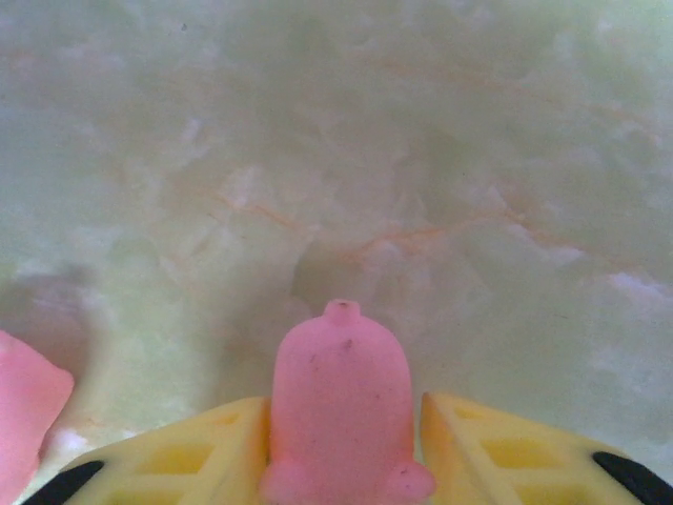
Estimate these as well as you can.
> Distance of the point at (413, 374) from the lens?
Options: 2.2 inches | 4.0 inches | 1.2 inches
4.0 inches
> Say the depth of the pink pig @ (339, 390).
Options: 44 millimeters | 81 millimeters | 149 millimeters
81 millimeters
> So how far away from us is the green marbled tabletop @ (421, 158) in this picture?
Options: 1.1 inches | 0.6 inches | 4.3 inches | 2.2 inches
4.3 inches
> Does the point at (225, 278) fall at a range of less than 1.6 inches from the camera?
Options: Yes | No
No
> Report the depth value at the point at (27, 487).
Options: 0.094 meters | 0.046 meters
0.094 meters
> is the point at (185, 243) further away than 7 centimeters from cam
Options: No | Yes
Yes
